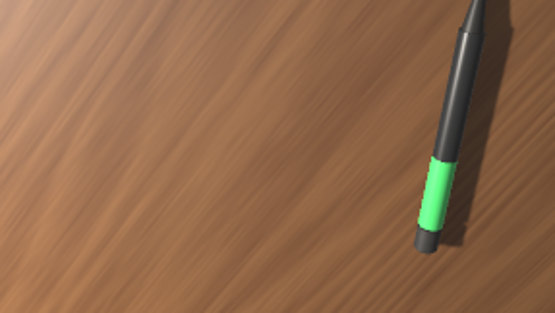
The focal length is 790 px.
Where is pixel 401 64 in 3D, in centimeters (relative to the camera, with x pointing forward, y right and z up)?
(25.6, 4.0, 3.0)

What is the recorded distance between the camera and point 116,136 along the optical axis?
11.19 inches

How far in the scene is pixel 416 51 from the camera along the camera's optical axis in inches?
9.96

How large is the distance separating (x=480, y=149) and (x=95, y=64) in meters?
0.13

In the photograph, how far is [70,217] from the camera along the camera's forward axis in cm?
30.1

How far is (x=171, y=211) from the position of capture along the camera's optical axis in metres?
0.29

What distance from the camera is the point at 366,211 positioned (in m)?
0.28

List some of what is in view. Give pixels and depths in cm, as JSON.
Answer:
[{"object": "pen", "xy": [453, 120], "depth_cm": 25.2}]

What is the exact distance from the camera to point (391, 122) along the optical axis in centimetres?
26.5

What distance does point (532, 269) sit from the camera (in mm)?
280

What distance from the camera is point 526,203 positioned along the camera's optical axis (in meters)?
0.27

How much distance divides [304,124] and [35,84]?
90 mm

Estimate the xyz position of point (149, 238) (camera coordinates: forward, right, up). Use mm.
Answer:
(300, -45, -30)
